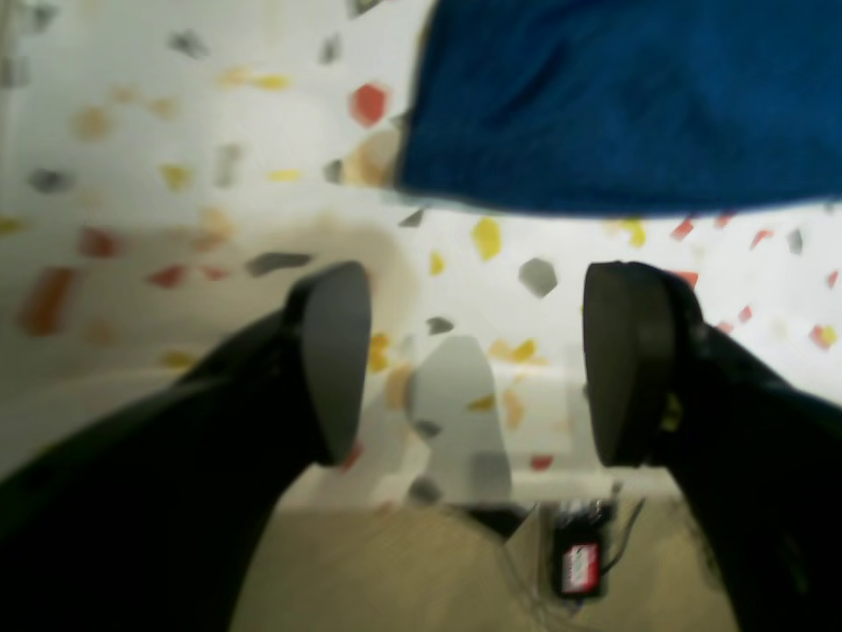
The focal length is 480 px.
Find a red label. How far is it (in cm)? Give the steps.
Location: (577, 566)
Opposite edges: (580, 544), (580, 593)
Apparent size = 593 - 544 = 49 px
True size ~ 10.5 cm
Distance = focal length * true size / apparent size = 480 * 10.5 / 49 = 102.9 cm
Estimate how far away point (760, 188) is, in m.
0.191
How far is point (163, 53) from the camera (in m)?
0.152
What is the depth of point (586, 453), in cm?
16.3
